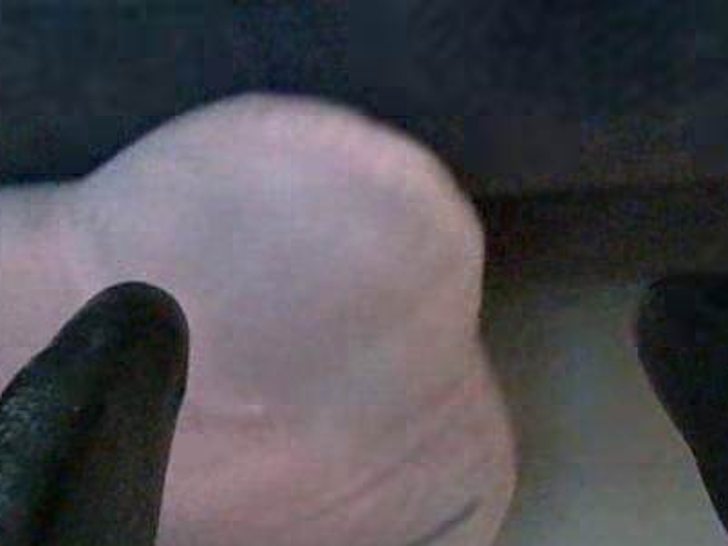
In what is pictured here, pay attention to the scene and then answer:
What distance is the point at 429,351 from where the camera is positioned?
0.227 meters

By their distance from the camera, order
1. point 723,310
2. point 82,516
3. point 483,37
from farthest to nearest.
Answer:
point 483,37, point 723,310, point 82,516

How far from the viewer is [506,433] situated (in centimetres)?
30.9

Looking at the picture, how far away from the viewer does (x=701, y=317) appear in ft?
0.284

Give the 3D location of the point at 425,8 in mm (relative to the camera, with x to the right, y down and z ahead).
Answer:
(16, -68, 193)

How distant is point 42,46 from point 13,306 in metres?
0.090

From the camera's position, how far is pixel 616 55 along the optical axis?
19.6 cm

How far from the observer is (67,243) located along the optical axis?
0.800 ft

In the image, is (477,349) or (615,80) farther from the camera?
(477,349)

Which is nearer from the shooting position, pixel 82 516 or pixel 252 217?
pixel 82 516

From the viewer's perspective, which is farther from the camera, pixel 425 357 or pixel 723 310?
pixel 425 357

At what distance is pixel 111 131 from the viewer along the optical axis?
0.240 meters

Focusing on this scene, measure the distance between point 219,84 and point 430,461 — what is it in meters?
0.151

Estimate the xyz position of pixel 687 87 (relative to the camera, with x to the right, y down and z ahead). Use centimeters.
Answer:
(8.7, -5.0, 20.1)

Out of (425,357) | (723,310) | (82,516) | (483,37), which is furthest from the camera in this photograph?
(425,357)

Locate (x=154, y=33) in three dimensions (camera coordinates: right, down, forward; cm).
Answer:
(-6.0, -6.8, 20.9)

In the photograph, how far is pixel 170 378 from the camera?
8.9cm

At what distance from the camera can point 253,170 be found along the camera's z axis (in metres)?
0.213

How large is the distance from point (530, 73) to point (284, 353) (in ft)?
0.354

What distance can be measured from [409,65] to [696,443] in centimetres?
14.3

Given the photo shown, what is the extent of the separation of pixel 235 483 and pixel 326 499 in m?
0.034

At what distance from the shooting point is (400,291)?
0.705 ft

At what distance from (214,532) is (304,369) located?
7.8 cm
